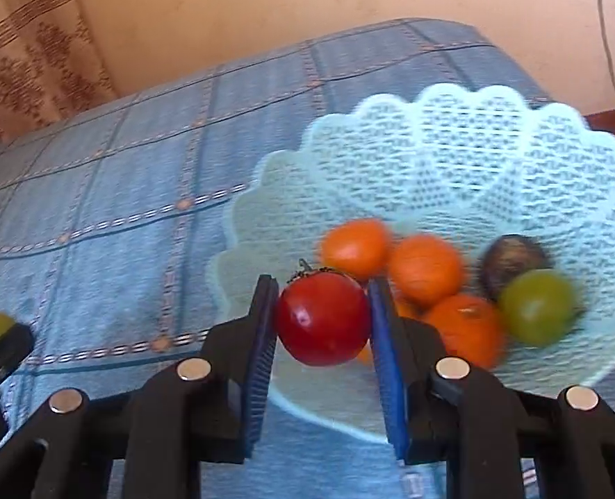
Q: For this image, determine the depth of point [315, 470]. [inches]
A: approx. 7.1 in
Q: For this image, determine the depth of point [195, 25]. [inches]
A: approx. 39.1 in
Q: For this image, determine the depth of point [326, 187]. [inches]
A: approx. 10.4 in
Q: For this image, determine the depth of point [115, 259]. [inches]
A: approx. 12.3 in
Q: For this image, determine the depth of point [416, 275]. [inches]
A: approx. 7.5 in
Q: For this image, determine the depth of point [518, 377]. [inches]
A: approx. 6.2 in
